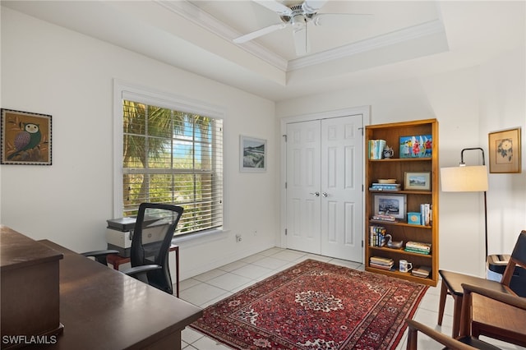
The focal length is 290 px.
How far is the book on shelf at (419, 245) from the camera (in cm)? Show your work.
Opposite edges: (405, 244), (430, 247)
Physical size ≈ 31.2 cm
Size in the image = sqrt((430 - 405)^2 + (247 - 244)^2) = 25 px
Depth = focal length * physical size / size in the image = 290 * 31.2 / 25 = 361.9 cm
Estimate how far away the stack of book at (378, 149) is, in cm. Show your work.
Opposite edges: (377, 139), (377, 159)
Physical size ≈ 26.3 cm
Size in the image = 159 - 139 = 20 px
Depth = focal length * physical size / size in the image = 290 * 26.3 / 20 = 381.4 cm
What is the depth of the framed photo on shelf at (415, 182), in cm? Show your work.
Opposite edges: (403, 181), (430, 181)
Physical size ≈ 33.7 cm
Size in the image = 430 - 403 = 27 px
Depth = focal length * physical size / size in the image = 290 * 33.7 / 27 = 362.0 cm
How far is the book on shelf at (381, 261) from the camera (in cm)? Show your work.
Opposite edges: (369, 260), (393, 262)
Physical size ≈ 31.4 cm
Size in the image = sqrt((393 - 369)^2 + (262 - 260)^2) = 24 px
Depth = focal length * physical size / size in the image = 290 * 31.4 / 24 = 379.4 cm
